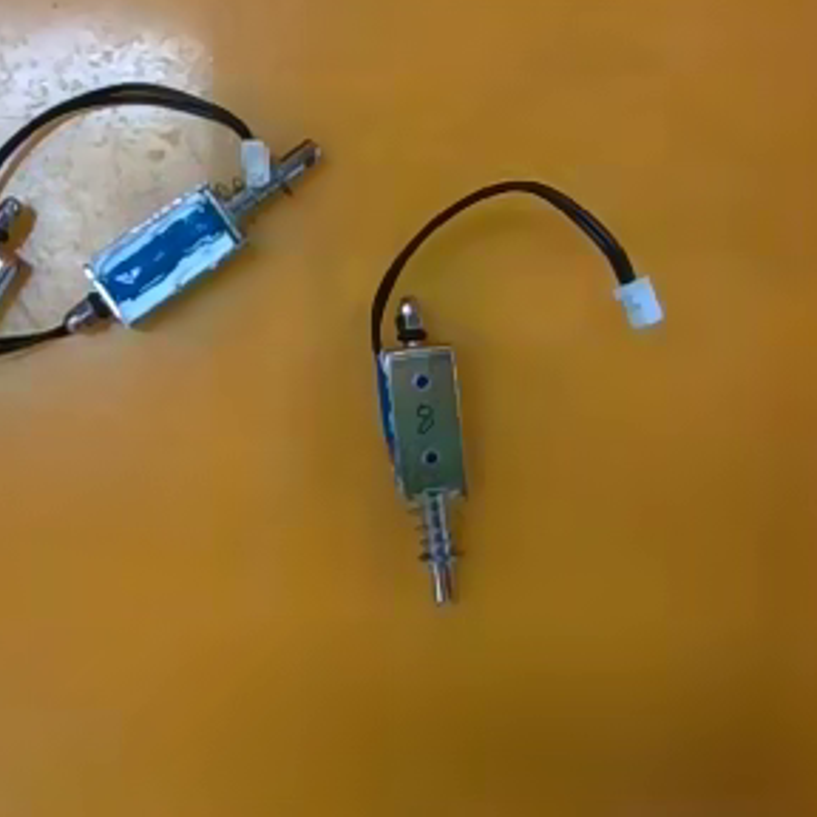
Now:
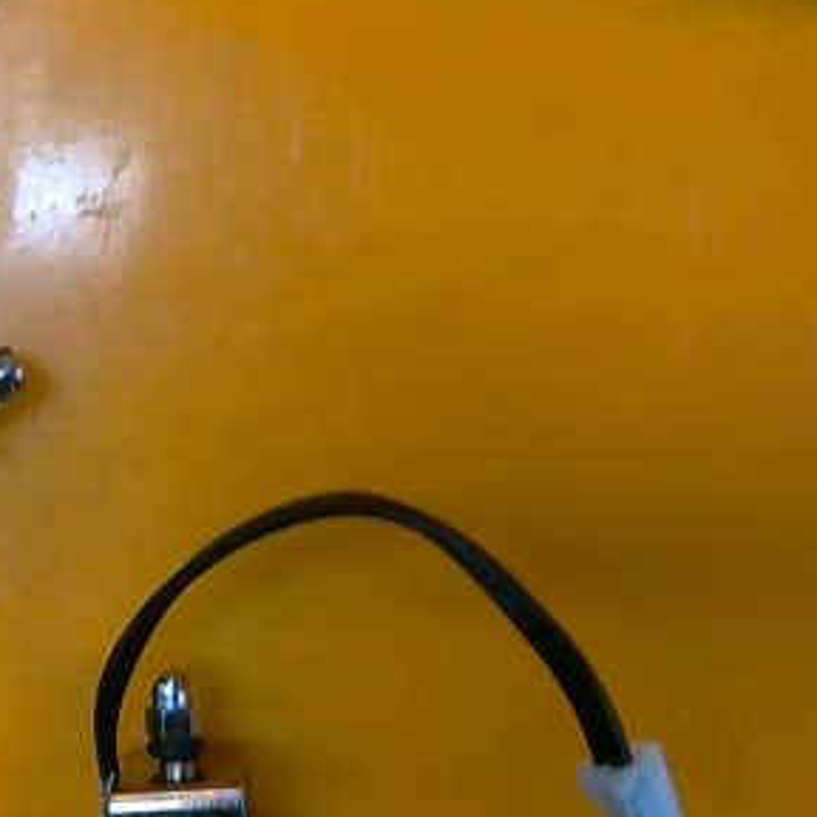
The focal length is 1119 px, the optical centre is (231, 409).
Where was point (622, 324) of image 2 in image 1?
[632, 104]
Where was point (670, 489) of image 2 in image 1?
[662, 191]
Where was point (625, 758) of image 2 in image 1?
[632, 278]
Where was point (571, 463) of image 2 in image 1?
[607, 181]
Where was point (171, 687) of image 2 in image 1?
[408, 305]
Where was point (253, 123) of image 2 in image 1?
[428, 10]
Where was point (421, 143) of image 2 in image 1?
[519, 14]
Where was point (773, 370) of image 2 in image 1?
[715, 123]
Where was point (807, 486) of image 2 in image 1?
[736, 185]
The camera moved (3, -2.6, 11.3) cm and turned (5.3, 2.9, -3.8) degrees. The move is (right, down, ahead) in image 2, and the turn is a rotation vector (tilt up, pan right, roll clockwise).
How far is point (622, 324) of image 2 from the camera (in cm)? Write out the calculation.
Match in image 1: (632, 104)
Lens distortion: small
Without the rotation = (632, 104) rotated by (-5.3, -2.9, 3.8) degrees = (577, 241)
Parallax in y = 241 - 324 = -83 px
Pixels from centre = 241 - 409 = -168 px
Depth = (focal length · move down - pixels from centre · move ahead) / parallax = (1119 · (-2.6) - (-168) · 11.3) / (-83) = (-2909.4 - (-1898.4)) / (-83) = -1011 / (-83) = 12.2 cm
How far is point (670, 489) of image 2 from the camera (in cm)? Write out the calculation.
Match in image 1: (662, 191)
Lens distortion: small
Without the rotation = (662, 191) rotated by (-5.3, -2.9, 3.8) degrees = (603, 326)
Parallax in y = 326 - 489 = -163 px
Pixels from centre = 326 - 409 = -83 px
Depth = (focal length · move down - pixels from centre · move ahead) / parallax = (1119 · (-2.6) - (-83) · 11.3) / (-163) = (-2909.4 - (-937.9)) / (-163) = -1971.5 / (-163) = 12.1 cm
